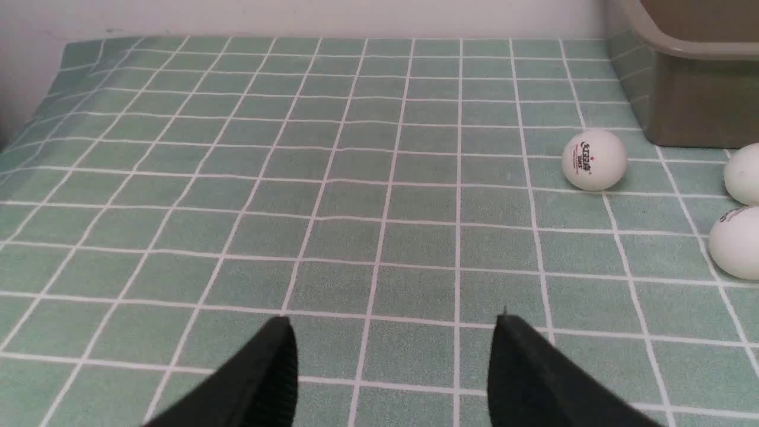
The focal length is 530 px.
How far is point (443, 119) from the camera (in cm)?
43.8
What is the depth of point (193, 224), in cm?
35.2
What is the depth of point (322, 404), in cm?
25.4
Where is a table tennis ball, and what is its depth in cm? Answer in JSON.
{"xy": [594, 159], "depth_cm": 33.9}
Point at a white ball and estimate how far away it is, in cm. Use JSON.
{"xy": [733, 238], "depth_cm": 28.6}
